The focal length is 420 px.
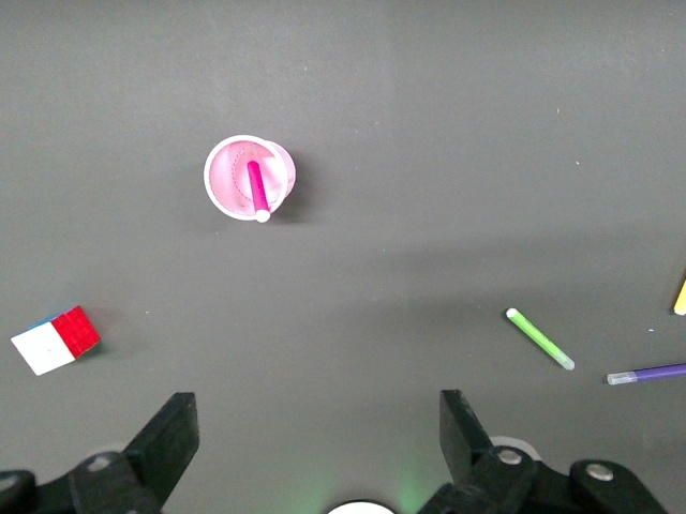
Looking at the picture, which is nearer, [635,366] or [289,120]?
[289,120]

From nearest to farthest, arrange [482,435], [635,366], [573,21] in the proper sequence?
[482,435] < [573,21] < [635,366]

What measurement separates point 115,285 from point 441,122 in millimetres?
494

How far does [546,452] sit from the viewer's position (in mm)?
648

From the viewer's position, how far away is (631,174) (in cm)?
53.9

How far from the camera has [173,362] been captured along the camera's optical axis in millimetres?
611

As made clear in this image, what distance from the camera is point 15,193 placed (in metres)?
0.546

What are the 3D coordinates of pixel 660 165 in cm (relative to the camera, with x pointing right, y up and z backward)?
(40.9, 12.5, -53.6)

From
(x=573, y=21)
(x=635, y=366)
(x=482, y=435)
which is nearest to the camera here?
(x=482, y=435)

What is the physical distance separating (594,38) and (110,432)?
869 millimetres

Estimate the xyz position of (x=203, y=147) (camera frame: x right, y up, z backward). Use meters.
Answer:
(-0.184, 0.147, -0.531)

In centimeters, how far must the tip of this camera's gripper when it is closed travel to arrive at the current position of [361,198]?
41.1

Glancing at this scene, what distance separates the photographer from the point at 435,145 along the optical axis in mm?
530

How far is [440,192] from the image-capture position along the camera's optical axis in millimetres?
545

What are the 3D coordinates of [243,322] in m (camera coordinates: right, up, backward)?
(-0.147, -0.088, -0.594)

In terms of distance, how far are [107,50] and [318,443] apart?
614 mm

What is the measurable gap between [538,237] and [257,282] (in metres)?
0.389

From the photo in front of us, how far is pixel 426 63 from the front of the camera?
1.658 ft

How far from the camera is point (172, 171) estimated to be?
1.770 feet

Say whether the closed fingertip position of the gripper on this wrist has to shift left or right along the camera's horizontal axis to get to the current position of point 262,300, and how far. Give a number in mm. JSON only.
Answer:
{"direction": "left", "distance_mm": 108}

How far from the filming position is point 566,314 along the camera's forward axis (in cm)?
58.9

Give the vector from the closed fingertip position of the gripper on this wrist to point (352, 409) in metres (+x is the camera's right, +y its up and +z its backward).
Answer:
(0.019, -0.163, -0.466)

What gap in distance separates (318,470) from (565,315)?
445 millimetres

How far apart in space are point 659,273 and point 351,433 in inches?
19.74

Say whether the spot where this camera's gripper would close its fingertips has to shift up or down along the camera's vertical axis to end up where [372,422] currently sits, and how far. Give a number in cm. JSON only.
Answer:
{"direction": "down", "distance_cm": 18.5}

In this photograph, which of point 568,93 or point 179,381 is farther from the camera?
point 179,381
